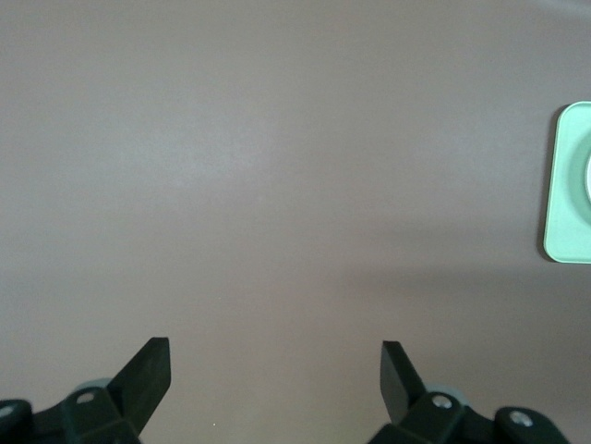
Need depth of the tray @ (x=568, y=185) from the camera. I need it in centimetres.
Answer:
59.5 centimetres
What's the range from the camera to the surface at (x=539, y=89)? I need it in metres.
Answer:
0.588 metres
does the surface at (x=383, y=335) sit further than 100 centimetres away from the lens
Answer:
No
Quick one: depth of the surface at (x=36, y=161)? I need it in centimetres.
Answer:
63.1 centimetres
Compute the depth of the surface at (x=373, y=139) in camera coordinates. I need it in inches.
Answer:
23.9 inches
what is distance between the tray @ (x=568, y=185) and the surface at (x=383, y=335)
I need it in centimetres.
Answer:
40.1 centimetres
